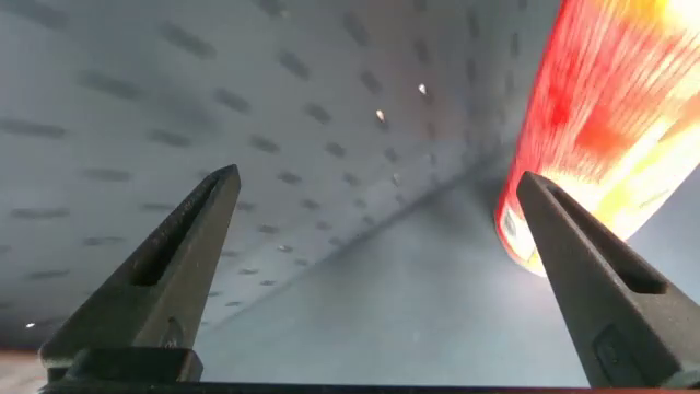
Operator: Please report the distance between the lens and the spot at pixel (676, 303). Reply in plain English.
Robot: The camera is separated from the spot at pixel (676, 303) by 7.6 cm.
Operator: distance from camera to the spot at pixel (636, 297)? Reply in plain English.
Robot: Relative to the camera, the spot at pixel (636, 297) sits at a depth of 7.7 cm.
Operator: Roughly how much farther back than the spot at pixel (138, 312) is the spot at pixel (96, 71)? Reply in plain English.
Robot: Along the optical axis, the spot at pixel (96, 71) is offset behind the spot at pixel (138, 312) by 2.4 cm.
